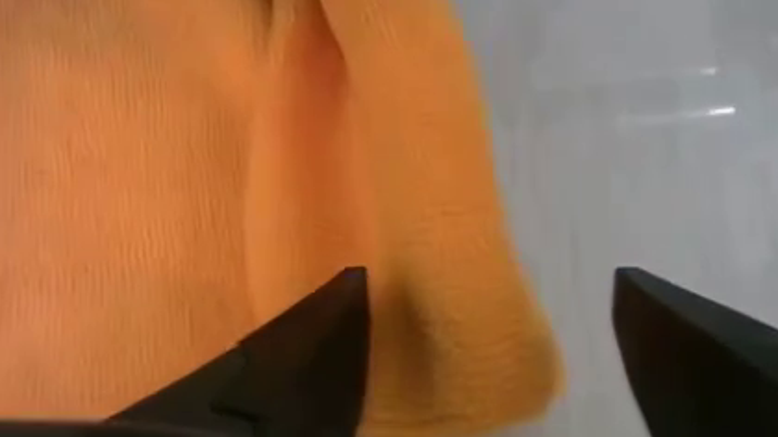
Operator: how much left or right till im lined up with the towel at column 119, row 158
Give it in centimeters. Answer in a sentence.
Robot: The left/right gap between the gripper fingers and the towel at column 119, row 158 measures 8.7 centimeters to the left.
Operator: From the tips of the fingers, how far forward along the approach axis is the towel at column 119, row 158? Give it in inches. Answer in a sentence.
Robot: The fingertips would come level with the towel at column 119, row 158 after a forward move of 1.6 inches.
